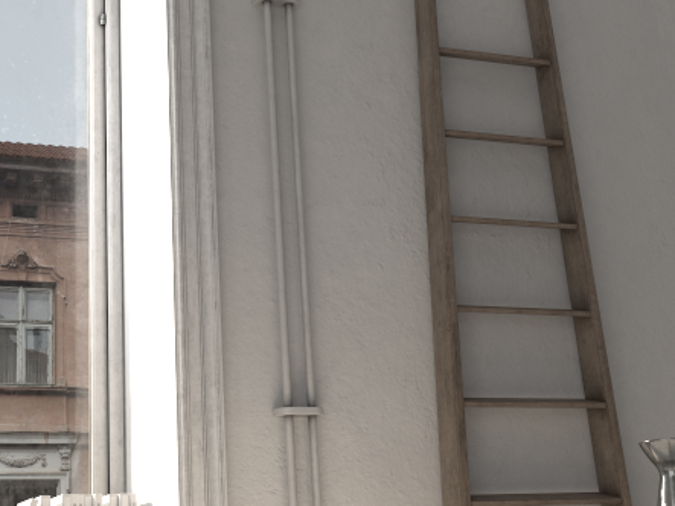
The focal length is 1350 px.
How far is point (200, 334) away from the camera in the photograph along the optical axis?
136 inches

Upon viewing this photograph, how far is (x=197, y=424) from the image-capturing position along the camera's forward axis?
3407 millimetres

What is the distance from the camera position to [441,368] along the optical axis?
12.1 feet

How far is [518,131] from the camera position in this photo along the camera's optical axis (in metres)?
4.06

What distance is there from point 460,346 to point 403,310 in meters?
0.20

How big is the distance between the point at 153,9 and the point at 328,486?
1.41 meters

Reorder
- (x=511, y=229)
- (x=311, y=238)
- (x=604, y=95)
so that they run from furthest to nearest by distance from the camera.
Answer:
(x=604, y=95) → (x=511, y=229) → (x=311, y=238)

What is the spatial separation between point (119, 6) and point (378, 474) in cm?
164

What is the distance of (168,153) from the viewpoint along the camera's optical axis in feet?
11.8

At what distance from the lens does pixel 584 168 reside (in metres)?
4.13

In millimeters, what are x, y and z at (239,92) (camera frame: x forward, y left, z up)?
(3696, 269, 443)

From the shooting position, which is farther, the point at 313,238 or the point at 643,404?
the point at 643,404

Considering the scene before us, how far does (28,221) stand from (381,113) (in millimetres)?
1068

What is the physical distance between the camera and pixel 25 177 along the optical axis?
12.8 feet

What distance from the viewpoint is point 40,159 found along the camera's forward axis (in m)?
3.94

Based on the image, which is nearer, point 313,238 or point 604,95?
point 313,238

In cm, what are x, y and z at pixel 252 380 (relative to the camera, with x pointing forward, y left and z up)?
(350, 22, -32)

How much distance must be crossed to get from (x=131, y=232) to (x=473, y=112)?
1065mm

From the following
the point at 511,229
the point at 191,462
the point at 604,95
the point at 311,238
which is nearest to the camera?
the point at 191,462

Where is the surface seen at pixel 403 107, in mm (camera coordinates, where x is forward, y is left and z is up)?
(3911, -190, 423)

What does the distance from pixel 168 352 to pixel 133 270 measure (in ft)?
1.37

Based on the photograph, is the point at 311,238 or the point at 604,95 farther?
the point at 604,95

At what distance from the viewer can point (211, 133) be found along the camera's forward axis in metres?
3.58
